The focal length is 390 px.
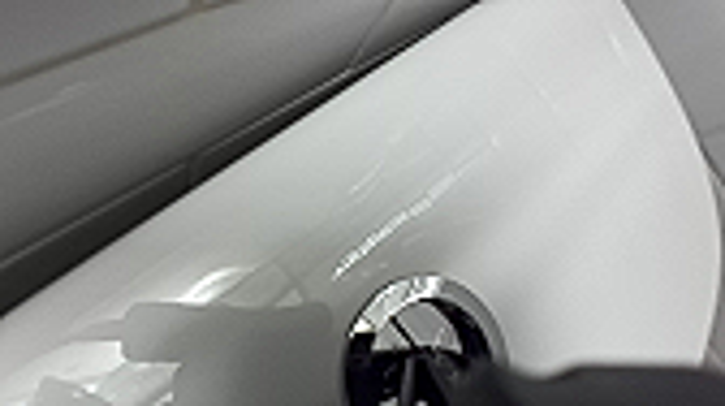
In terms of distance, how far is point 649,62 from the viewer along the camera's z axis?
0.227 m

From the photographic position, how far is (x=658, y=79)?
0.745 feet

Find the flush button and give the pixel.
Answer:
(425,326)

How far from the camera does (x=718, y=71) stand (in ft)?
0.805

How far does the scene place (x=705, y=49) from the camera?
24.5 cm

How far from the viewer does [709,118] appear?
0.260 meters
